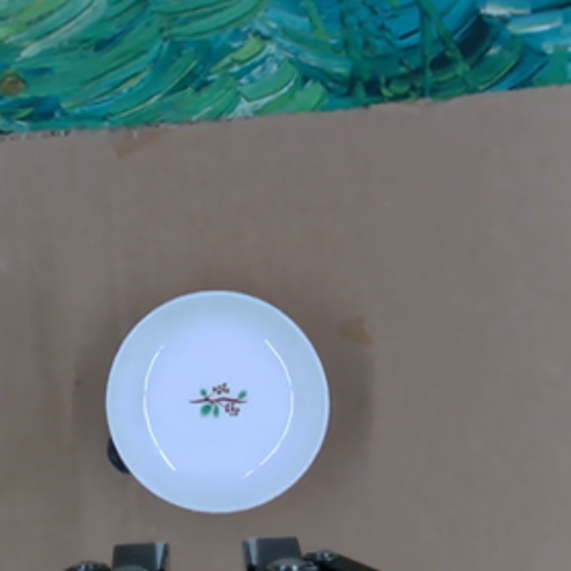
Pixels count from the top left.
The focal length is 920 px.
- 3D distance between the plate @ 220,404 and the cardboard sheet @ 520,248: 15.8 centimeters.
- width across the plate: 10.3 centimeters.
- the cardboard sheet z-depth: 43.1 centimeters.
